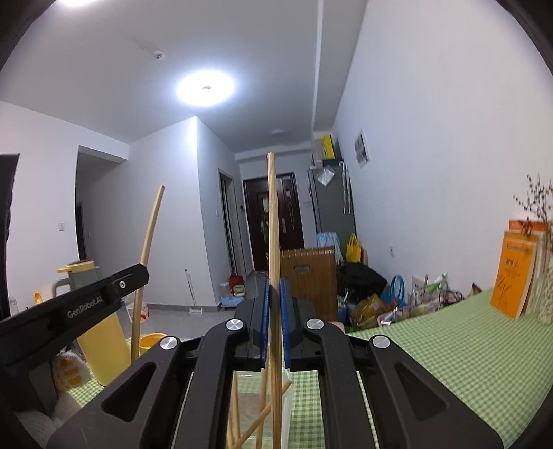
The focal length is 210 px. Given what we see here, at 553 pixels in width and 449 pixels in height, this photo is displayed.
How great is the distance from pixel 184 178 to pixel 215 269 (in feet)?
4.326

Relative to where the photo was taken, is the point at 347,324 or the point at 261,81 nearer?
the point at 347,324

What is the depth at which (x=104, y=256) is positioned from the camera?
2868 mm

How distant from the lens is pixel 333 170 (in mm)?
2878

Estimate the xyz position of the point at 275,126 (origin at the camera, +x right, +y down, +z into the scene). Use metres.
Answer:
(0.004, -1.790, 3.406)

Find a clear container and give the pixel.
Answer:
[286, 408]

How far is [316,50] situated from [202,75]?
1229 mm

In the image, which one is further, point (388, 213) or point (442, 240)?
point (388, 213)

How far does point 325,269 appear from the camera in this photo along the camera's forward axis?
116.6cm

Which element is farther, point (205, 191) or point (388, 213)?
point (205, 191)

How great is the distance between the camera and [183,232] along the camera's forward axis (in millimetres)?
2644

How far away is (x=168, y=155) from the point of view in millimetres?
2648

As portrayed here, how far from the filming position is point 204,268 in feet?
8.652

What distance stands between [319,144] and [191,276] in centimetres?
289.5

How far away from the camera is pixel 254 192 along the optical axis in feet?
15.688

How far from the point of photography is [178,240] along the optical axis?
265.5 centimetres

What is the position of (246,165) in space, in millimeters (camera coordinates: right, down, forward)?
(-677, -1477, 4775)

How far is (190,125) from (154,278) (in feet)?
7.487
